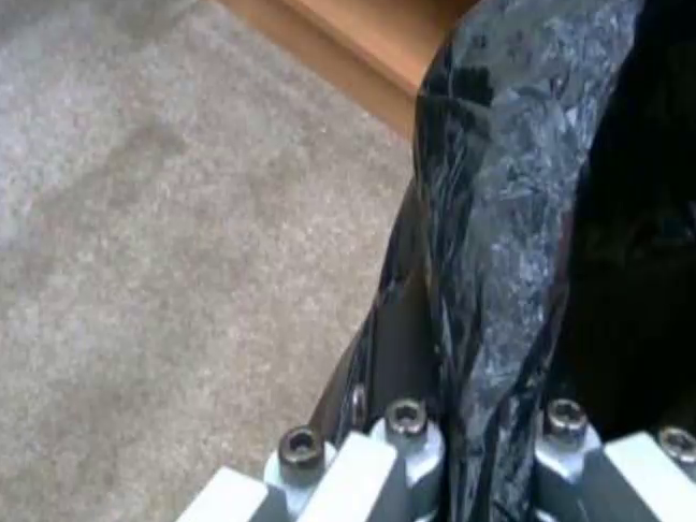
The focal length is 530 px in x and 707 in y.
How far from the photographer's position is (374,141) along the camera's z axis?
0.679m

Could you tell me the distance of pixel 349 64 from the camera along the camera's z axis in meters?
0.689

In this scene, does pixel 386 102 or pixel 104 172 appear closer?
pixel 104 172

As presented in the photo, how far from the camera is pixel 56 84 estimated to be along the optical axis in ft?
1.888

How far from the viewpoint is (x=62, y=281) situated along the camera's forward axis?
46.0 centimetres

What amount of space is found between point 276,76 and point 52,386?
0.392 metres

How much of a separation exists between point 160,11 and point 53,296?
349 millimetres

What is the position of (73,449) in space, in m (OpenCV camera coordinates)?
(-0.196, 0.102, 0.394)

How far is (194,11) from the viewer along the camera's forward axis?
27.91 inches

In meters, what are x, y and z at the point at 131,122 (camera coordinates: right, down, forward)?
(-0.223, -0.107, 0.577)

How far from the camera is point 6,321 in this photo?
43.0cm

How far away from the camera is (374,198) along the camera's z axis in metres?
0.628

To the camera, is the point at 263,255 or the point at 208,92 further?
the point at 208,92

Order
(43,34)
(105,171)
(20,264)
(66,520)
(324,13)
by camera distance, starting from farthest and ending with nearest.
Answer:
1. (324,13)
2. (43,34)
3. (105,171)
4. (20,264)
5. (66,520)

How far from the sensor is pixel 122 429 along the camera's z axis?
1.348ft

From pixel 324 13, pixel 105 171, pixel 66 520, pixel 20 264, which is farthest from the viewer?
pixel 324 13

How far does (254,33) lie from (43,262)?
366mm

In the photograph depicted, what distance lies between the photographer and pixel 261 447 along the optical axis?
17.23 inches

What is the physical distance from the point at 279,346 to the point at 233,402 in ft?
0.197

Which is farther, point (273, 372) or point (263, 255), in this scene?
point (263, 255)

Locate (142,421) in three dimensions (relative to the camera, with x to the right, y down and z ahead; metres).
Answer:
(-0.157, 0.093, 0.418)

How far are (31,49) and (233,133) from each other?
0.692 feet

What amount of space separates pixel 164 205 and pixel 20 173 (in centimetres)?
12.1
